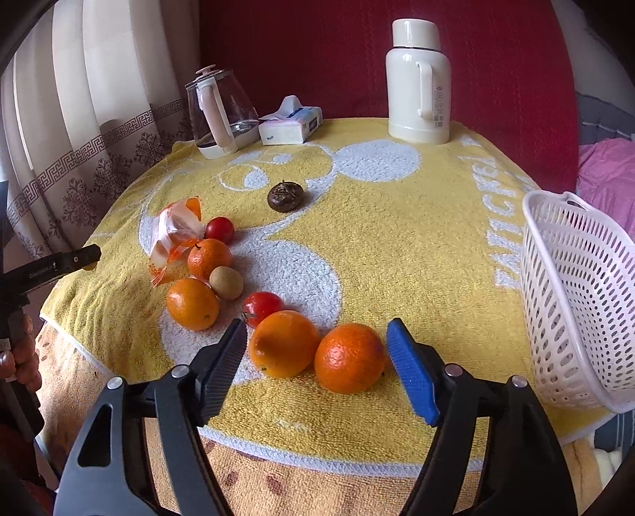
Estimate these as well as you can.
Point (420, 125) and point (521, 305) differ in depth, and the closer of them is point (521, 305).
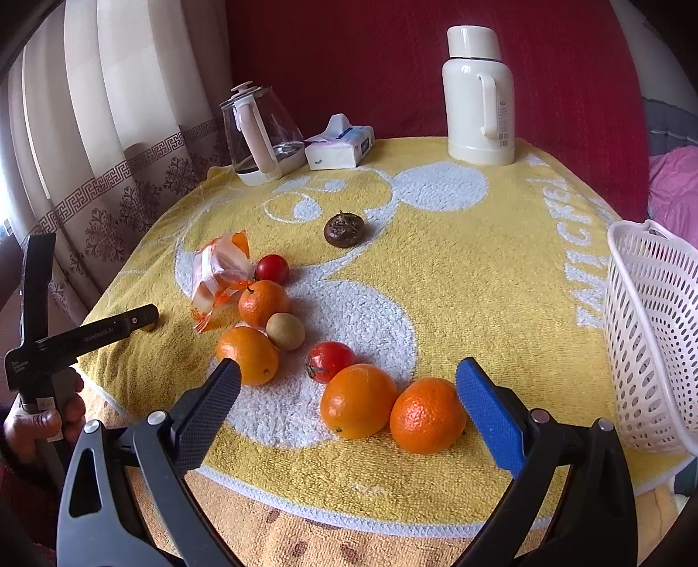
Point (150, 320) and point (141, 156) differ in depth, and the closer of them is point (150, 320).
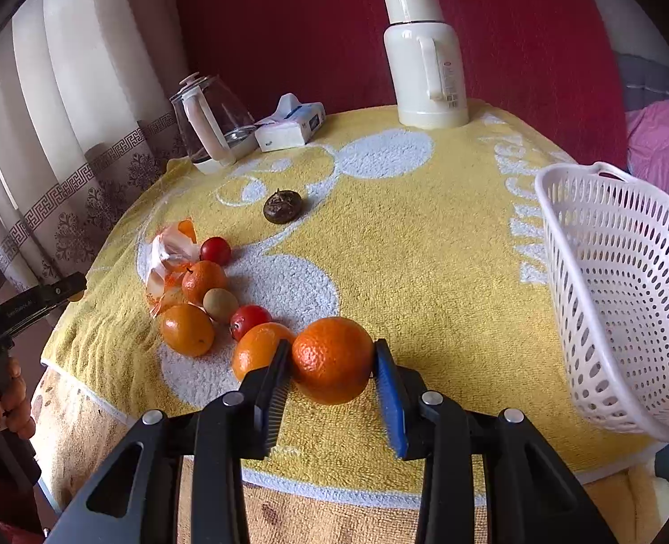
Point (315, 209) and point (490, 448) differ in depth, and the closer of them is point (490, 448).
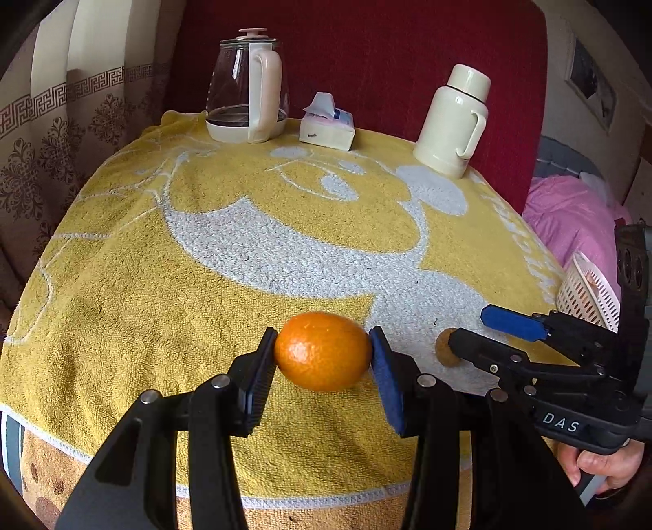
Point (529, 183) and point (398, 368) differ in depth, and the closer of them is point (398, 368).
